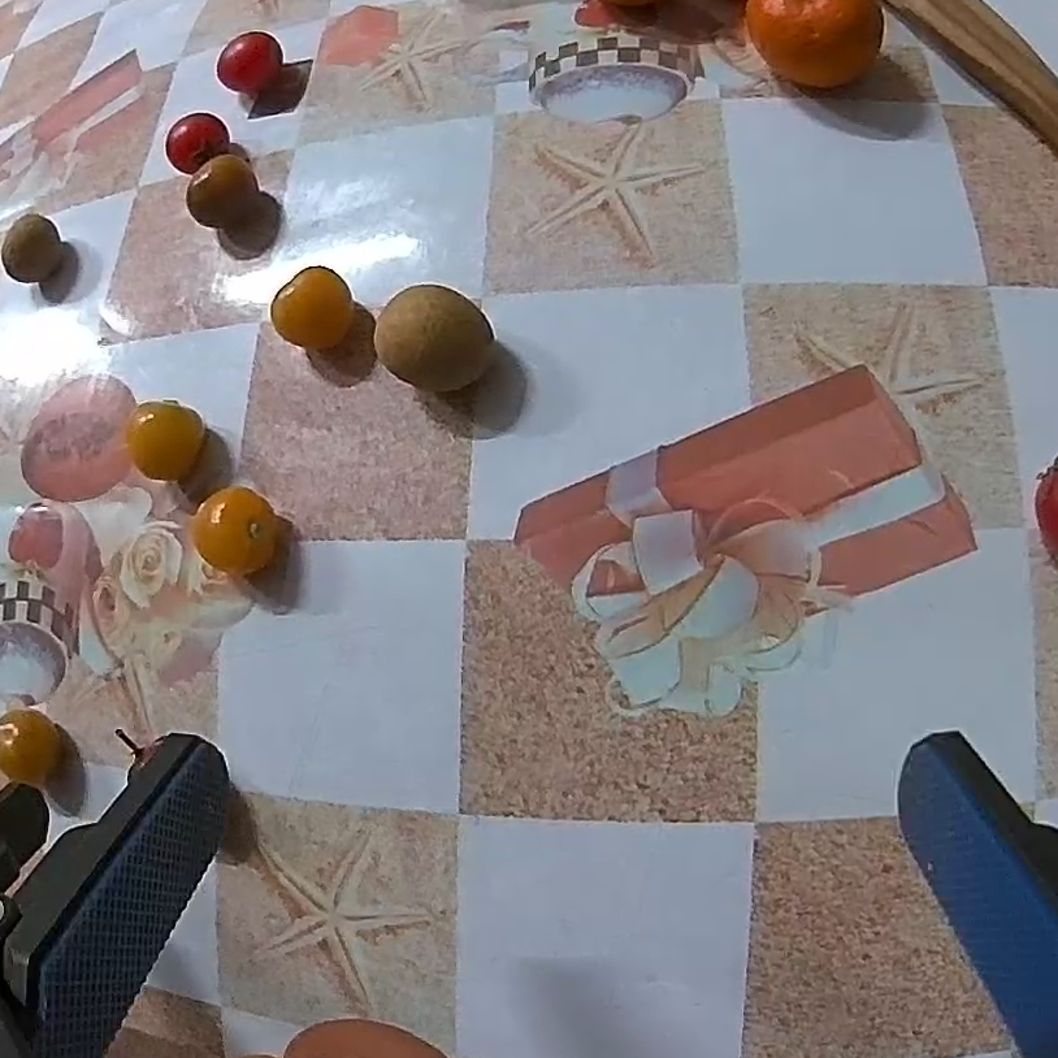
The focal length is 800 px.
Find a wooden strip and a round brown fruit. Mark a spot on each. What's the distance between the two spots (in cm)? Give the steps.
Wooden strip: pixel (952, 11), depth ≈ 18.9 cm
Round brown fruit: pixel (432, 333), depth ≈ 17.9 cm
Offset in the image plane ≈ 18.8 cm
Depth offset = 18.9 - 17.9 = 1.0 cm
Total distance = √(offset in the image plane² + depth offset²) = √(18.8² + 1.0²) = 18.8 cm
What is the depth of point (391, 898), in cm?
17.2
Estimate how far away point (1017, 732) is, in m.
0.156
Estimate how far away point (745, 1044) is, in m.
0.150
